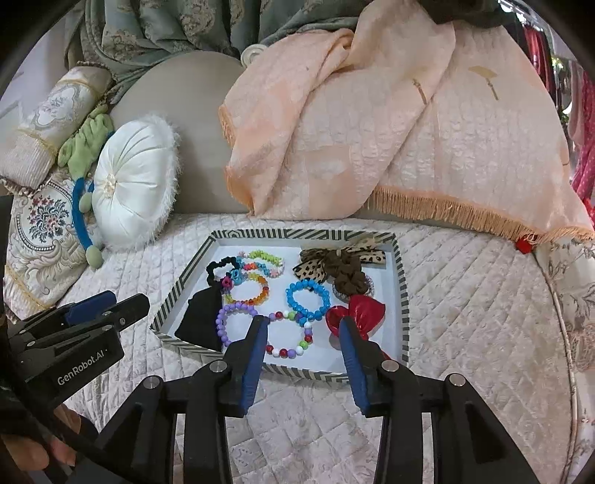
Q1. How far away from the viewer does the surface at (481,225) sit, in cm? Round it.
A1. 36

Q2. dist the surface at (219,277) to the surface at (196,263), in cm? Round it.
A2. 5

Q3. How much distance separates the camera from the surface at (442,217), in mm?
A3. 389

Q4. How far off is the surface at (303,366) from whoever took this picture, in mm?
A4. 252

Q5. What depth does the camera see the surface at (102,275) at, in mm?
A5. 457

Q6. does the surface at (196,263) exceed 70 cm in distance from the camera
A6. No

